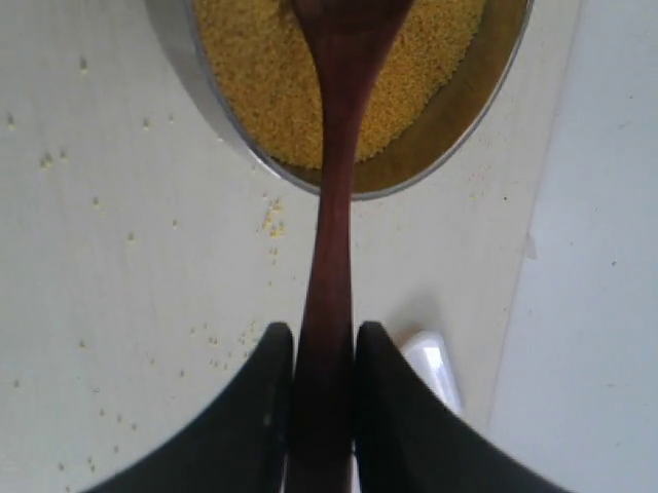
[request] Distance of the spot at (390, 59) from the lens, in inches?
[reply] 7.2 inches, roughly.
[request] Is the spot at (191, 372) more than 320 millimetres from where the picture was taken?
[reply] no
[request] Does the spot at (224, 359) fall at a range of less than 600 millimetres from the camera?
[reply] yes
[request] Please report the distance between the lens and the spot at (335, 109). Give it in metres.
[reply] That's 0.113 metres.
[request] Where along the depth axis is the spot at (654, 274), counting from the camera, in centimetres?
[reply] It's roughly 34.5 centimetres from the lens.
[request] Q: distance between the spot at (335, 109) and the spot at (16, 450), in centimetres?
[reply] Best guess: 17.0 centimetres.
